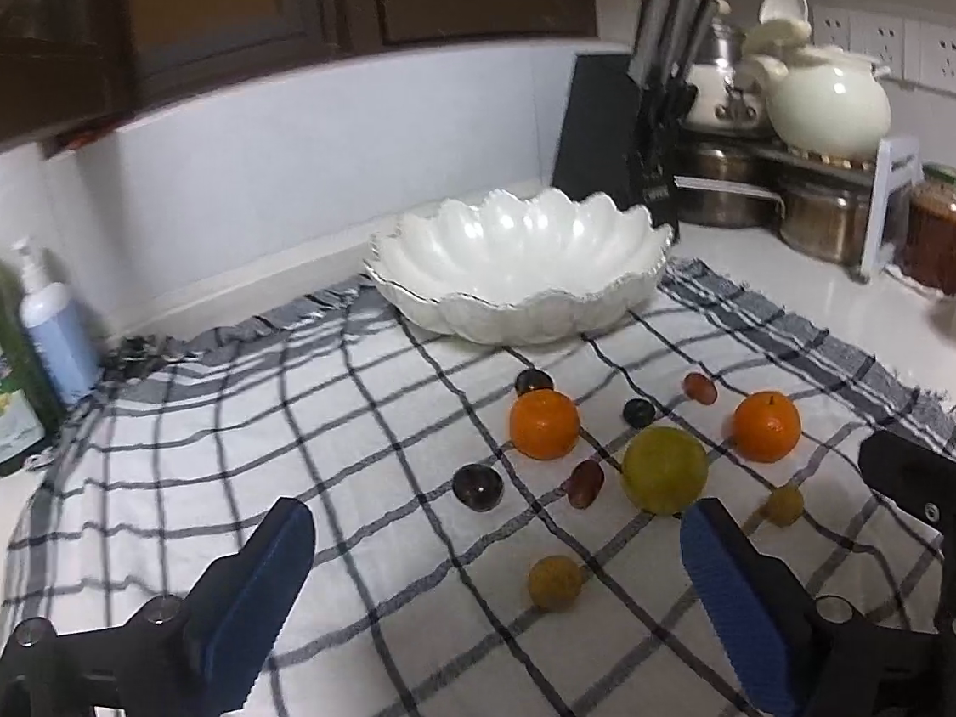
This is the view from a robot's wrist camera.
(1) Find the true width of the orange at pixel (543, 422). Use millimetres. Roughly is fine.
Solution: 43 mm
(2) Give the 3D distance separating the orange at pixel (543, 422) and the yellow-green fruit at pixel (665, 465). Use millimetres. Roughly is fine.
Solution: 82 mm
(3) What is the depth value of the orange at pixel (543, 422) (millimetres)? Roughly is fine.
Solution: 312 mm
